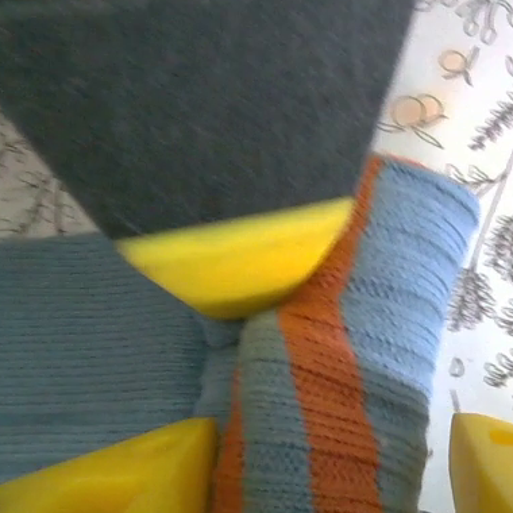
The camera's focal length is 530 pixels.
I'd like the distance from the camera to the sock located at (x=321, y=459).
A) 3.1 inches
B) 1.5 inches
A)
